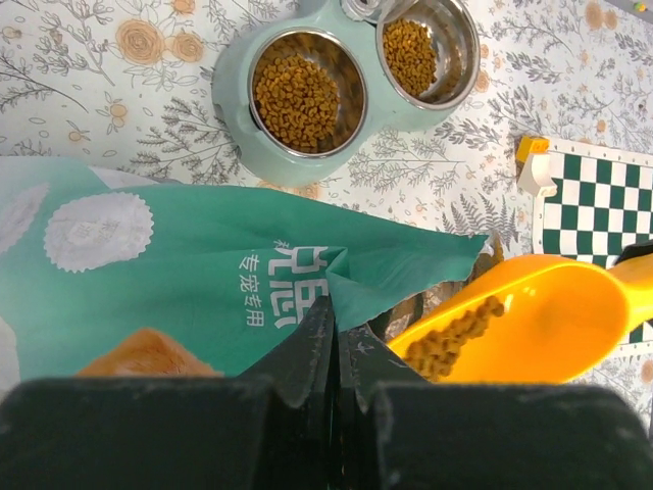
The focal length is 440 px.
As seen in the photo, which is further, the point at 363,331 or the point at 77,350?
the point at 77,350

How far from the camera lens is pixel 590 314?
188mm

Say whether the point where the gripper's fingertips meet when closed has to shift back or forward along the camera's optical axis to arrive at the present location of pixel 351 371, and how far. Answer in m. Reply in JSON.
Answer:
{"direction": "back", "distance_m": 0.066}

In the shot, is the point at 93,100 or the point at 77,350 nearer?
the point at 77,350

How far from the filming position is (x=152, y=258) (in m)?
0.185

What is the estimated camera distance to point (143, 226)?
193 millimetres

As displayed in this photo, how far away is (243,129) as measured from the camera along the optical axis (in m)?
0.402

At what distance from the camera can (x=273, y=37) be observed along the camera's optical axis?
39.7cm

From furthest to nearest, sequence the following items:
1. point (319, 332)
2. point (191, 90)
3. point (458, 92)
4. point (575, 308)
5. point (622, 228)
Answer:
point (622, 228) → point (458, 92) → point (191, 90) → point (575, 308) → point (319, 332)

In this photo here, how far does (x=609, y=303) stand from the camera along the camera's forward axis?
7.11 inches

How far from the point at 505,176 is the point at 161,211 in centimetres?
50.7

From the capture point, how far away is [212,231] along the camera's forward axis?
0.187 m

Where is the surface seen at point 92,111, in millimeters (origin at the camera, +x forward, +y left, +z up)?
(388, 204, 116)

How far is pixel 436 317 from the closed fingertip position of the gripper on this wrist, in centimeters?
5.1

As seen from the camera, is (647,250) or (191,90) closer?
(647,250)

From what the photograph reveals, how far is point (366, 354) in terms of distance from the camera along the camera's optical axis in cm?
9.2

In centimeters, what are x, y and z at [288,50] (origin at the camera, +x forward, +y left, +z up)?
(42.1, 3.6, 18.6)

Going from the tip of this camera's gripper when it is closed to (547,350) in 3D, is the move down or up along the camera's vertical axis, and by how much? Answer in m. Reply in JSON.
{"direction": "down", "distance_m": 0.029}

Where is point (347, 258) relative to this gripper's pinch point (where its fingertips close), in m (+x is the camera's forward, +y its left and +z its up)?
(0.016, -0.005, 0.015)

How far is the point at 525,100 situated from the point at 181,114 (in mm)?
455

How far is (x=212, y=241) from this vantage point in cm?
18.5

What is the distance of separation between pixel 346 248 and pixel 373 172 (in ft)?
1.140

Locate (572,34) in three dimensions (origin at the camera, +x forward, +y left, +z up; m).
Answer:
(0.627, -0.361, 0.309)

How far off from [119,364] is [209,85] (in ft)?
1.081

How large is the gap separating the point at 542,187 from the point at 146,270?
529 millimetres

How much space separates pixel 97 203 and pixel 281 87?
26.8 cm

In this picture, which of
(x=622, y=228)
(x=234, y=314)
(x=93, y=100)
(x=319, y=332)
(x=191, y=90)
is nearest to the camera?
(x=319, y=332)
